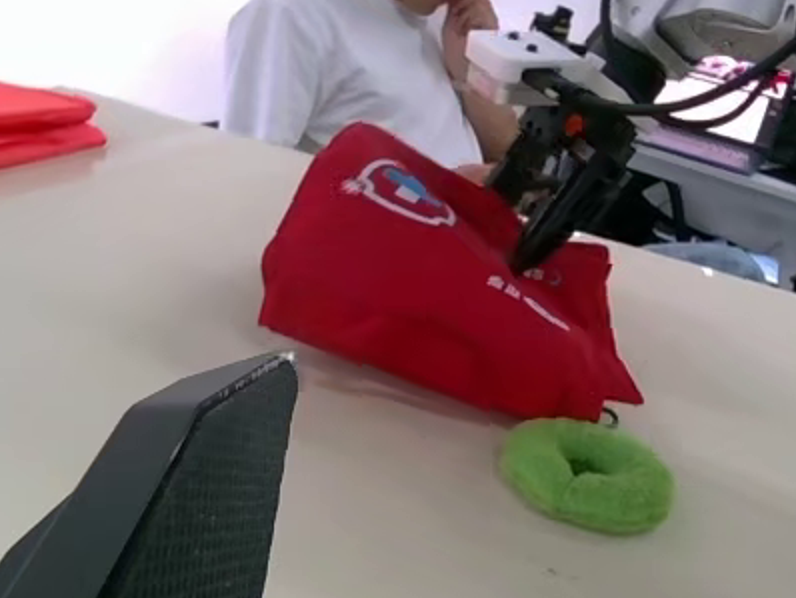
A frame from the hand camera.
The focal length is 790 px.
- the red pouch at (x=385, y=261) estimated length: 181mm
